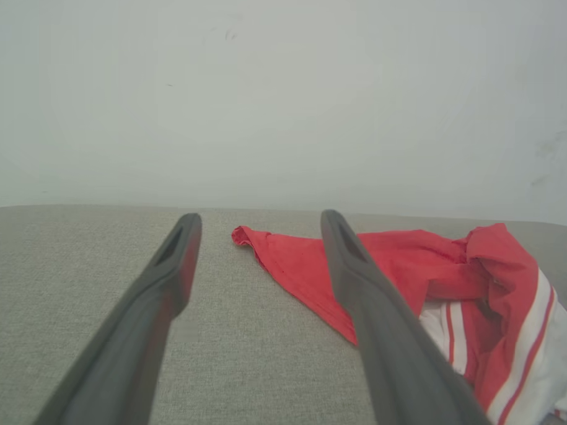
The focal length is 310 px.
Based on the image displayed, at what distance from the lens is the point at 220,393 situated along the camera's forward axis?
220mm

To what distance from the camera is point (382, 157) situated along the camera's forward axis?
2.158ft

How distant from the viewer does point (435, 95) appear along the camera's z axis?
0.61 metres

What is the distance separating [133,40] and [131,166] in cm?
23.6

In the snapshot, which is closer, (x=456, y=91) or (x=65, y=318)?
(x=65, y=318)

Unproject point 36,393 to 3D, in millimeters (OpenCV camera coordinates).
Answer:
(-173, 128, 204)

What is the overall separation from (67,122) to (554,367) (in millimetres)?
737

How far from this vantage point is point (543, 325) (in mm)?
205

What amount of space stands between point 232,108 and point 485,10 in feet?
1.68

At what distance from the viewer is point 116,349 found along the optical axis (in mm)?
58

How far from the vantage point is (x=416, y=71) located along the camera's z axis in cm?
58.1

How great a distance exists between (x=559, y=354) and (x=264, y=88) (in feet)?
1.76

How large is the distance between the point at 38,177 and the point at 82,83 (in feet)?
0.74

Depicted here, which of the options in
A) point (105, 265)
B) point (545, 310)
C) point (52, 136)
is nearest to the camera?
point (545, 310)

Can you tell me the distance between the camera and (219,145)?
60.3 cm

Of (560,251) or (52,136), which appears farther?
(52,136)

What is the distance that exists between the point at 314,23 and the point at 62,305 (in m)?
0.55

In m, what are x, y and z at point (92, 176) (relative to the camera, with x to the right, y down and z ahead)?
(-0.393, -0.073, 0.604)

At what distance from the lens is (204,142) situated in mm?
596

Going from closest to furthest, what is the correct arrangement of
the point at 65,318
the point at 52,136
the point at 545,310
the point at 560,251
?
1. the point at 545,310
2. the point at 65,318
3. the point at 560,251
4. the point at 52,136

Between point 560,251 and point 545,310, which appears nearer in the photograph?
point 545,310

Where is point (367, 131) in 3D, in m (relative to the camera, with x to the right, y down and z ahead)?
(0.175, -0.169, 0.627)

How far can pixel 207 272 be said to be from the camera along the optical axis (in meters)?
0.33
